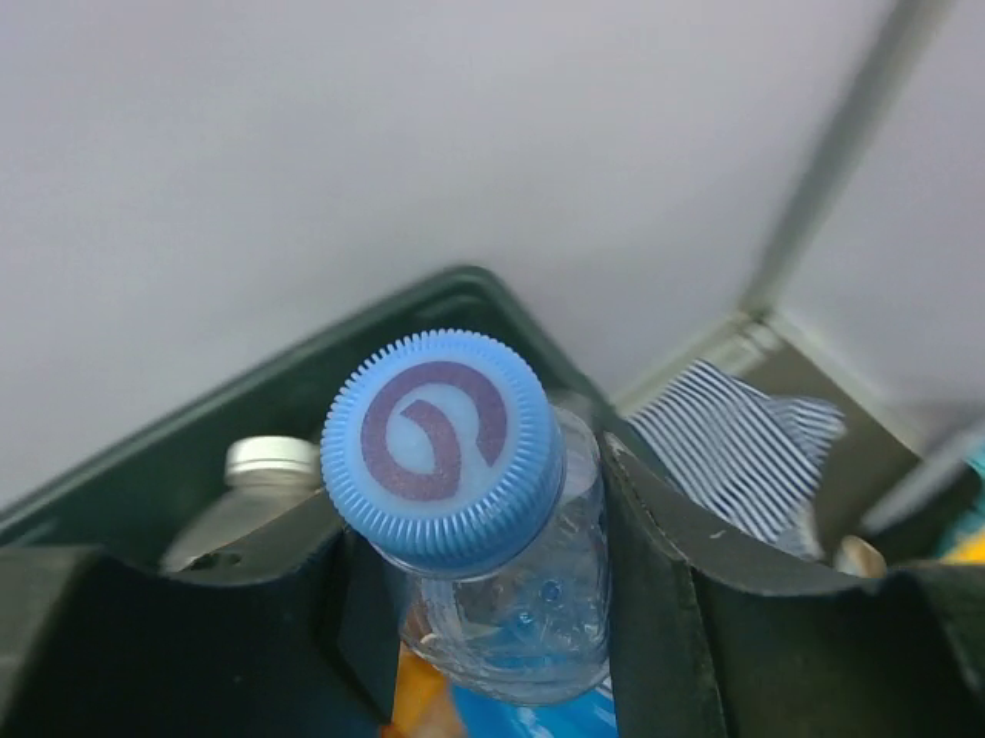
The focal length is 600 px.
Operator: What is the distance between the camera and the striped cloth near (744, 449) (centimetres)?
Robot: Somewhere near 63.3 cm.
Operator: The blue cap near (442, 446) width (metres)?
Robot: Around 0.037 m, I'd say.
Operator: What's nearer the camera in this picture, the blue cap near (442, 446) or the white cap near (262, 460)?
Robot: Going with the blue cap.
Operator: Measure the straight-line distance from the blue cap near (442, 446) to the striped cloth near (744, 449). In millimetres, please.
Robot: It's about 612 mm.
